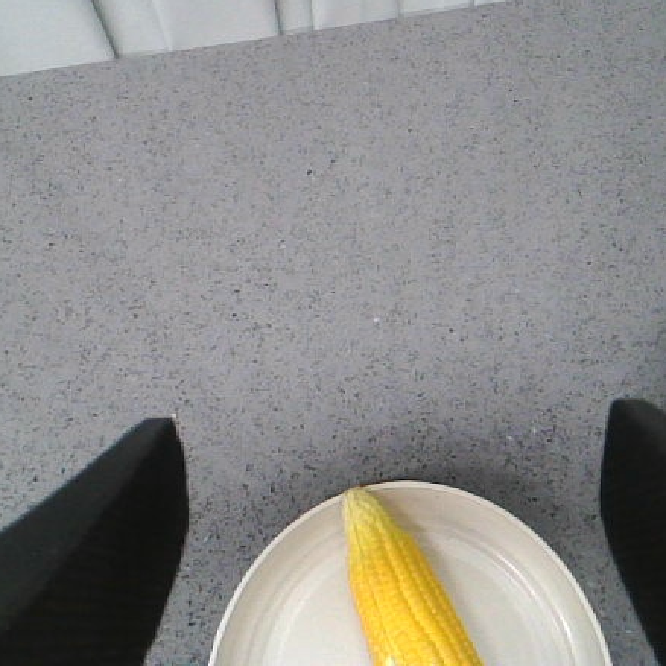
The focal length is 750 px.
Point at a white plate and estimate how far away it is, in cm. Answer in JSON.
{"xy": [523, 608], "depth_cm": 39.5}
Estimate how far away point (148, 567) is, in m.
0.101
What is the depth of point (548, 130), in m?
0.556
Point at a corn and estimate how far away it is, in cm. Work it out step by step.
Location: (412, 627)
Edges: (356, 607), (431, 569)
Size in pixels = √((431 − 356)² + (607 − 569)²) = 84 px
Physical size ≈ 4.1 cm
Distance from the camera = focal length × physical size / size in pixels = 750 × 4.1 / 84 = 36.6 cm
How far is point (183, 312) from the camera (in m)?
0.491
